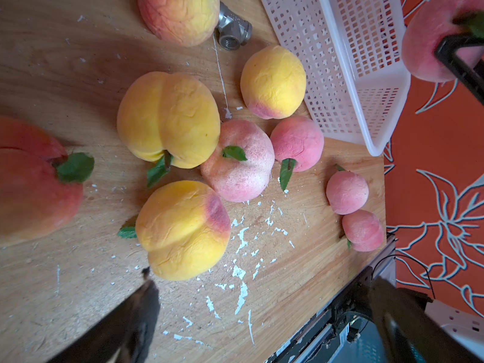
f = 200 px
Tell me which is closer to the gripper: the metal pipe fitting at x=233, y=28 or the pink peach at x=237, y=179. The pink peach.
